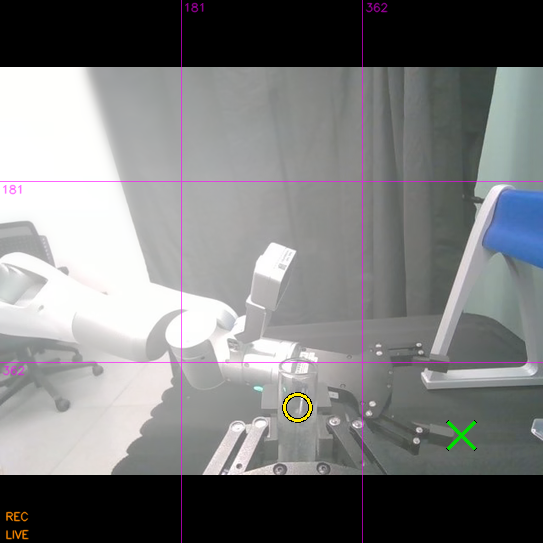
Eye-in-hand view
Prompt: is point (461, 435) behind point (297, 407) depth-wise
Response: Yes.

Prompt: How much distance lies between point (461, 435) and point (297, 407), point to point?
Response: Around 13.8 in.

